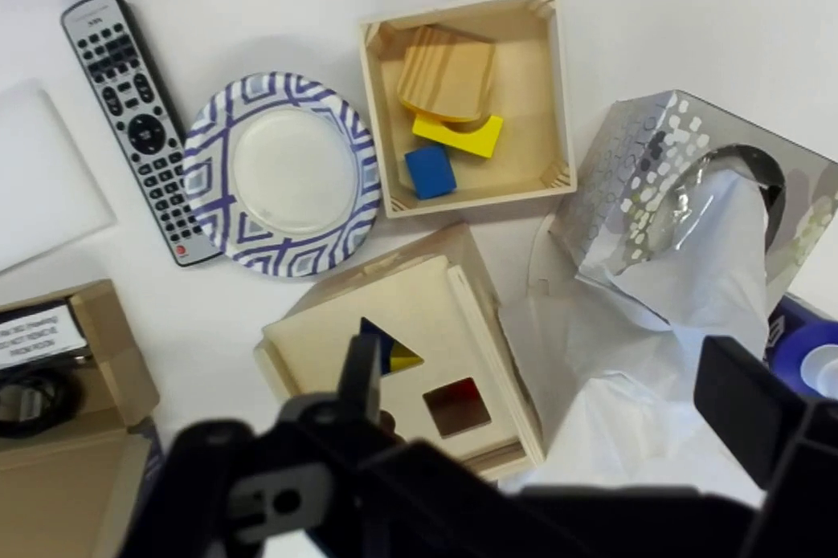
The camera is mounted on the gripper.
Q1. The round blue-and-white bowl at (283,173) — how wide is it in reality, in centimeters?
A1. It's about 15 centimeters across.

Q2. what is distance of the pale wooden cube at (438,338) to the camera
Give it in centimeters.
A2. Estimated at 36 centimeters.

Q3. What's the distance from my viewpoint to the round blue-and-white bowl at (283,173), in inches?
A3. About 18 inches from the camera.

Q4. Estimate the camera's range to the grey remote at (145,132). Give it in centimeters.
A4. Roughly 45 centimeters.

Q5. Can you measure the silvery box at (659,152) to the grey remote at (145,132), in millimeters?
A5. My estimate is 364 millimeters.

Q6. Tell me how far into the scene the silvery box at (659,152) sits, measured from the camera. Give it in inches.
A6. The camera is 12 inches from the silvery box at (659,152).

